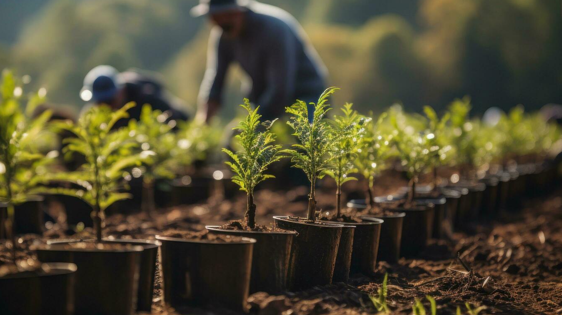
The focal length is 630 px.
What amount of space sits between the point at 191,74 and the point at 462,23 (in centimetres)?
2248

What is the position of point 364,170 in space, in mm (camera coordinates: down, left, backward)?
(86, -554, -4249)

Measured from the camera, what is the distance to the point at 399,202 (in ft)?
15.9

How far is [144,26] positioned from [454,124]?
231 feet

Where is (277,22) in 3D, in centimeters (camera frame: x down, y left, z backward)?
(-167, 4, -780)

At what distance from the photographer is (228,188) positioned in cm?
798

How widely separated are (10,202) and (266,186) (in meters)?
5.94

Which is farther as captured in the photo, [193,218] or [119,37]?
[119,37]

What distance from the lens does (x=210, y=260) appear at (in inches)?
104

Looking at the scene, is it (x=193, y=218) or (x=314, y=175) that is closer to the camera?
(x=314, y=175)

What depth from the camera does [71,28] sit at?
6501cm

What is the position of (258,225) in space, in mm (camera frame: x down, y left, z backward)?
(355, 121, -3318)

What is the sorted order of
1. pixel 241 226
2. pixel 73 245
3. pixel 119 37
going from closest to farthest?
1. pixel 73 245
2. pixel 241 226
3. pixel 119 37

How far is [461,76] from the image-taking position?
4174cm

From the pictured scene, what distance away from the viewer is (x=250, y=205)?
318 cm

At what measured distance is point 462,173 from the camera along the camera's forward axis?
9073mm

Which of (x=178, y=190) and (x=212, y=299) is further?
(x=178, y=190)

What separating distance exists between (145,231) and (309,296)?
1979mm

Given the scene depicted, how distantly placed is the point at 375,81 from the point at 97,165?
41.3 m

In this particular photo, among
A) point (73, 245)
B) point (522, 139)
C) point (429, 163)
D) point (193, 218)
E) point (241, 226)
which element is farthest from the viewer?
point (522, 139)

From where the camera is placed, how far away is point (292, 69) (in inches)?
309

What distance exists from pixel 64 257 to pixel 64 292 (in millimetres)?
273

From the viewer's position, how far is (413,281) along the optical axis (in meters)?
3.68
